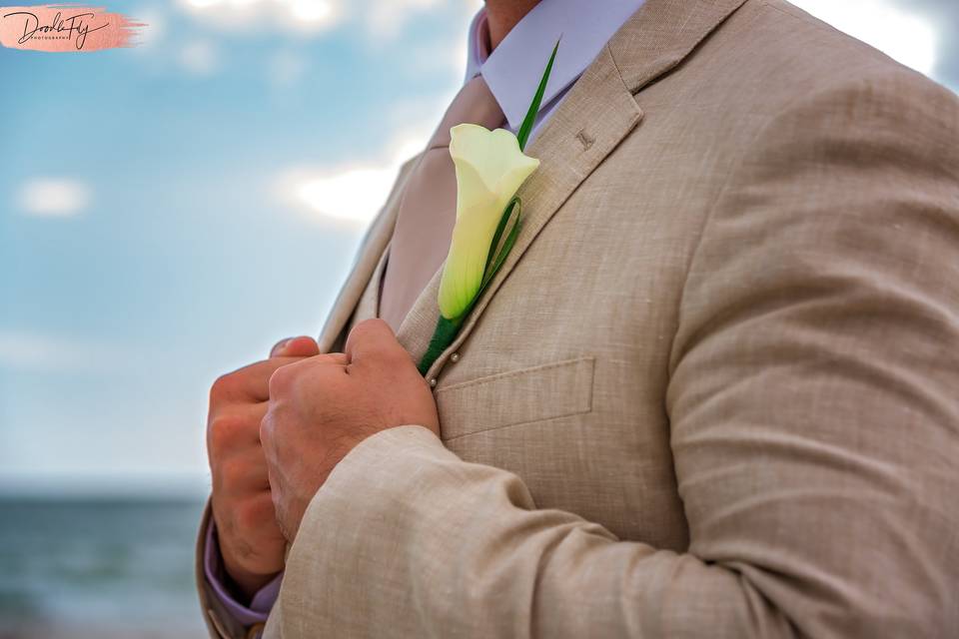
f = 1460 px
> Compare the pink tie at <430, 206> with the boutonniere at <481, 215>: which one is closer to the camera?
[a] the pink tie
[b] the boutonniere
b
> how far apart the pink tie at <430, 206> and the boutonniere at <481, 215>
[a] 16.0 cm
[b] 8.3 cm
a
